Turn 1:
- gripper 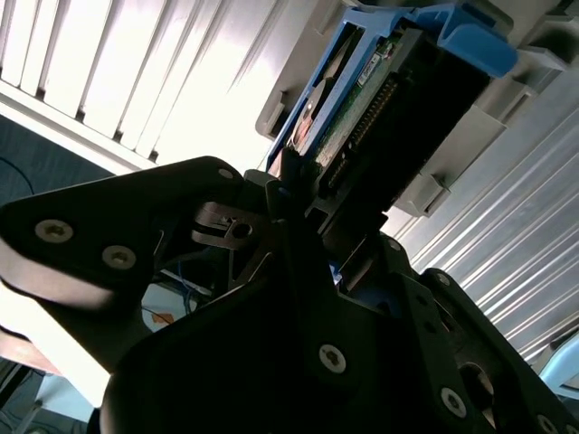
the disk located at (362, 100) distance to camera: 0.12 m.
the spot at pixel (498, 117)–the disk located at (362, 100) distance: 0.26 m.
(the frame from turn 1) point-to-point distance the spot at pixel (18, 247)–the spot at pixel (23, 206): 0.01 m.
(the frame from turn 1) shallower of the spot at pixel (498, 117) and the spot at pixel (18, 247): The spot at pixel (18, 247).
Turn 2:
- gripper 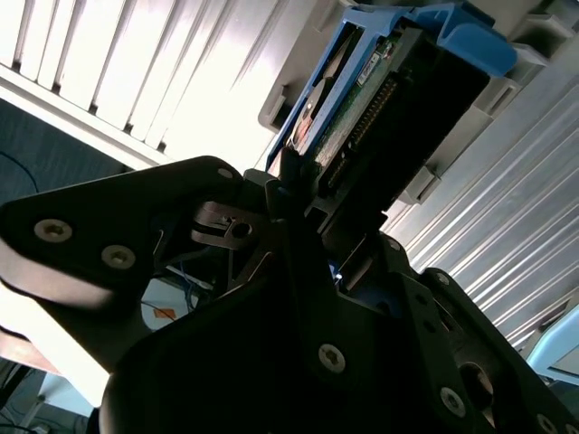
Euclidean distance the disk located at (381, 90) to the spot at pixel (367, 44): 0.04 m.
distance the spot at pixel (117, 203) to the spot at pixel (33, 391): 2.29 m.
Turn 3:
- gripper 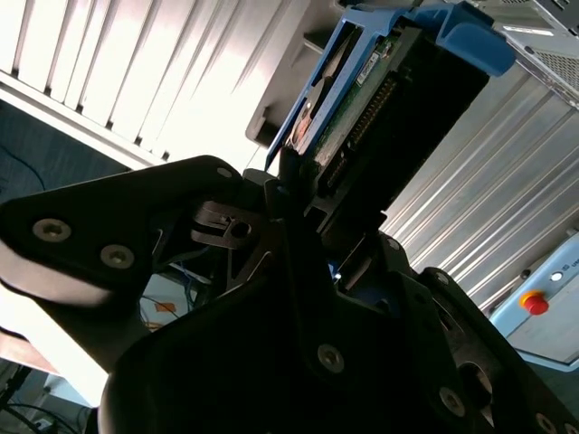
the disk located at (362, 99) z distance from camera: 0.12 m.
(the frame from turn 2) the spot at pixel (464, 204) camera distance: 0.42 m.
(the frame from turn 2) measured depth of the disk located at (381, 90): 0.11 m.
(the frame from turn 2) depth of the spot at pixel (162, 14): 0.33 m.
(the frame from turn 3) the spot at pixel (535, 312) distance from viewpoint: 0.52 m.
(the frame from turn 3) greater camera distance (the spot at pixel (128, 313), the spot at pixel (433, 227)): The spot at pixel (433, 227).
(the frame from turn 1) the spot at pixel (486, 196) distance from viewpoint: 0.38 m.
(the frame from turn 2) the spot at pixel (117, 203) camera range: 0.08 m.
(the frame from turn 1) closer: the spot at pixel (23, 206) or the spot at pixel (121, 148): The spot at pixel (23, 206).
